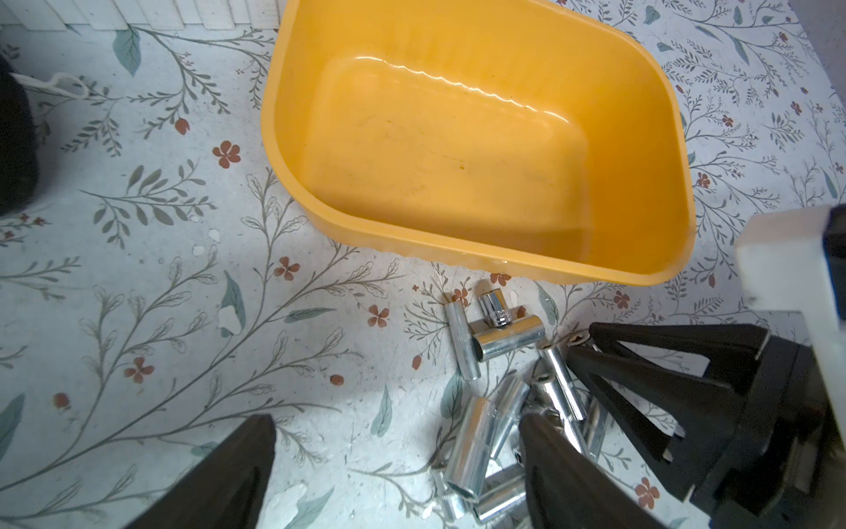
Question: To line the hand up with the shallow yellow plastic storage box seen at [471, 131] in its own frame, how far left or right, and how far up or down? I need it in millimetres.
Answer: Move the gripper 51 mm right and 69 mm up.

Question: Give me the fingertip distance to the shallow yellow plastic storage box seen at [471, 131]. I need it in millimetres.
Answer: It's 199 mm.

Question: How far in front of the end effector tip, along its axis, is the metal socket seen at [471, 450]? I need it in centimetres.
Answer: 3.8 cm ahead.

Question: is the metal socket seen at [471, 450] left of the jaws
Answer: Nope.

